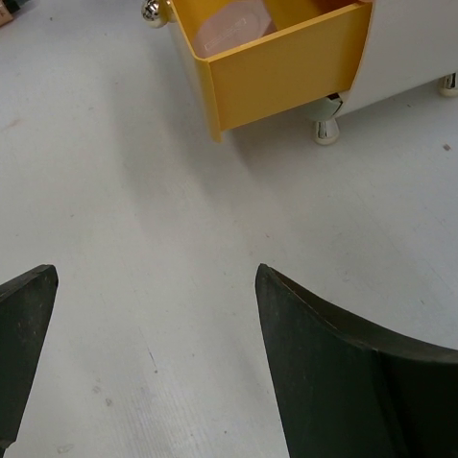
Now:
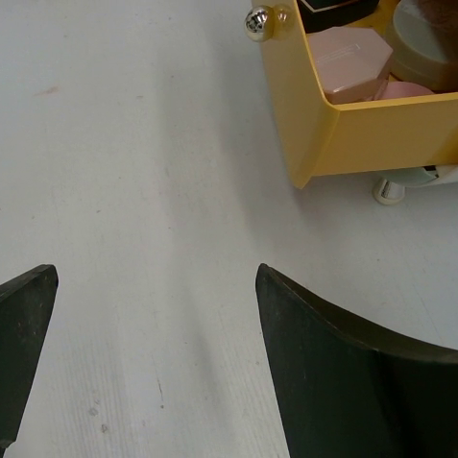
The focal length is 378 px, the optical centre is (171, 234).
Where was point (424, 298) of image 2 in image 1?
[378, 220]
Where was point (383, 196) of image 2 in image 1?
[320, 137]
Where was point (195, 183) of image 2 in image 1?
[151, 170]
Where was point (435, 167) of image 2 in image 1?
[338, 94]
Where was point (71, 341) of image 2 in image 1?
[67, 333]
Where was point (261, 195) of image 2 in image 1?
[212, 165]
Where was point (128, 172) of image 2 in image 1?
[91, 176]
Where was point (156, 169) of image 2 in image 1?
[116, 167]
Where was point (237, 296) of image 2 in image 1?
[206, 259]
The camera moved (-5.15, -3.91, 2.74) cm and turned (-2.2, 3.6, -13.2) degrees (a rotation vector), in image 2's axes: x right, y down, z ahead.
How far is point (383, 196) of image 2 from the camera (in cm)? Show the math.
Same point in image 1: (320, 137)
Lens distortion: small
Without the rotation = (320, 137) rotated by (2.2, -3.6, 13.2) degrees = (314, 158)
Parallax in x = 314 - 383 = -69 px
Pixels from centre = 314 - 171 = 143 px
Depth = (focal length * move right - pixels from centre * move ahead) / parallax = (378 * (-5.15) - 143 * 2.74) / (-69) = (-1946.7 - 391.82) / (-69) = -2338.52 / (-69) = 33.9 cm
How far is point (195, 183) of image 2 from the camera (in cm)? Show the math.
Same point in image 1: (151, 170)
Lens distortion: small
Without the rotation = (151, 170) rotated by (2.2, -3.6, 13.2) degrees = (144, 149)
Parallax in x = 144 - 195 = -51 px
Pixels from centre = 144 - 171 = -27 px
Depth = (focal length * move right - pixels from centre * move ahead) / parallax = (378 * (-5.15) - (-27) * 2.74) / (-51) = (-1946.7 - (-73.98)) / (-51) = -1872.72 / (-51) = 36.7 cm
